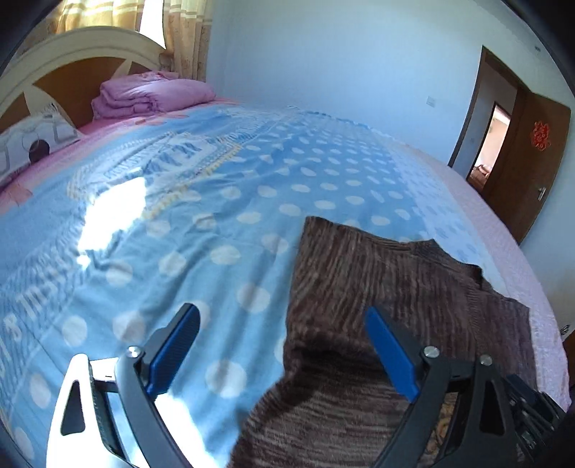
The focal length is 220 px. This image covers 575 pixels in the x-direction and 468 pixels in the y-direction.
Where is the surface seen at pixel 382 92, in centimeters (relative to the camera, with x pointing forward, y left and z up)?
(148.5, -91.8, 138.9)

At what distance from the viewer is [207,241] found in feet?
0.72

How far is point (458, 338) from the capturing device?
5.99 inches

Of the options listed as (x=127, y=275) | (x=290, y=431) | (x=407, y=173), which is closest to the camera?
(x=290, y=431)

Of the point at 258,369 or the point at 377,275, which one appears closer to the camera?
the point at 258,369

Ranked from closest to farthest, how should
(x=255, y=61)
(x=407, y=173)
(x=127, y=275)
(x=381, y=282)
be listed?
1. (x=127, y=275)
2. (x=381, y=282)
3. (x=407, y=173)
4. (x=255, y=61)

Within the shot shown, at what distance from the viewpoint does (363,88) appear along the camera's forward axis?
151.2 cm

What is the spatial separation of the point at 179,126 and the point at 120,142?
0.575 ft

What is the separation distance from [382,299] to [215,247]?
170 millimetres

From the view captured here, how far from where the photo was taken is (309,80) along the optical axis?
5.207 ft

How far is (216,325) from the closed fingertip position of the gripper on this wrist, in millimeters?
63

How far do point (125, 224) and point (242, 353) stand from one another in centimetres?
19.5

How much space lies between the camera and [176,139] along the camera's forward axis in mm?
421

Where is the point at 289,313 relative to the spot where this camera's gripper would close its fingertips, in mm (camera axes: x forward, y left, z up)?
(32, -6, -17)

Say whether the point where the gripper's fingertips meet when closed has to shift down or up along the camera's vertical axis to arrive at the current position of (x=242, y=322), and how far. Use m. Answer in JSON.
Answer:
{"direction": "down", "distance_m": 0.026}

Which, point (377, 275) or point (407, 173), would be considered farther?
point (407, 173)

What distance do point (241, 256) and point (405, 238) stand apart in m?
0.23

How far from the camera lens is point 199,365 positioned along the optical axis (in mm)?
131

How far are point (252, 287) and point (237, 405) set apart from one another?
102mm

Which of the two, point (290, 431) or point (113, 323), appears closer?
point (290, 431)

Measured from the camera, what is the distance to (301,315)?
16.2 centimetres

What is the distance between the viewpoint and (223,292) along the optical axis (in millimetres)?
181

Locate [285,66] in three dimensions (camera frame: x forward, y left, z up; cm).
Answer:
(153.8, -3.4, 165.2)

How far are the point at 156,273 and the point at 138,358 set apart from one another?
0.427 ft

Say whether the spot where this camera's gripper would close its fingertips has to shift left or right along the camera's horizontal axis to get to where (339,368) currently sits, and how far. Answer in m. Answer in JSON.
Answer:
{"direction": "right", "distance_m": 0.042}

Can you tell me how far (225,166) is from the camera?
0.35 metres

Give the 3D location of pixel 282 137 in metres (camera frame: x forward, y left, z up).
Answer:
(0.520, -0.003, 0.279)
